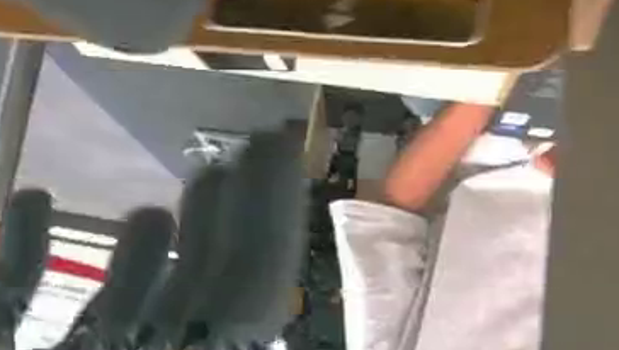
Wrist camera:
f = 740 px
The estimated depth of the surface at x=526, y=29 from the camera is 0.19 m.
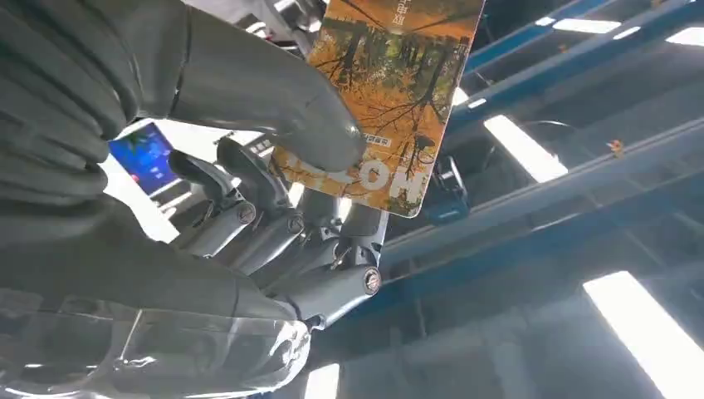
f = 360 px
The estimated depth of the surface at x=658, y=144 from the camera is 2.40 m.
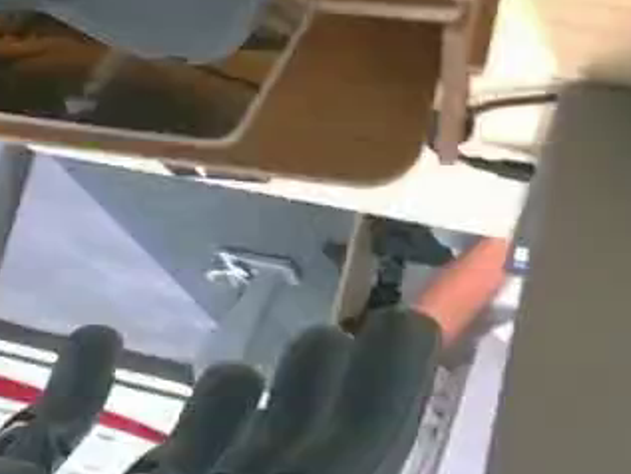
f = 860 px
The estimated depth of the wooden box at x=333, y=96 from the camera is 0.18 m.
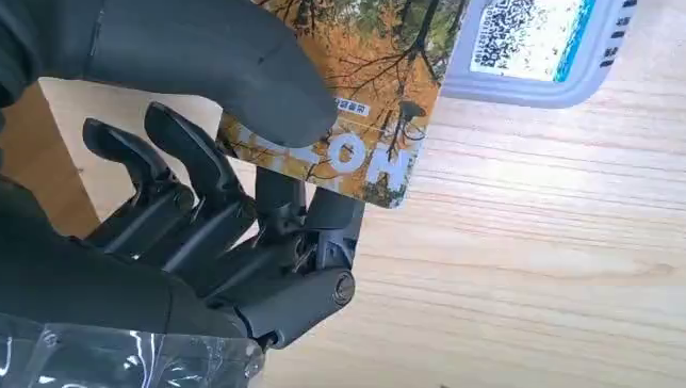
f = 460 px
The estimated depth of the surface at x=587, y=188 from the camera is 0.19 m.
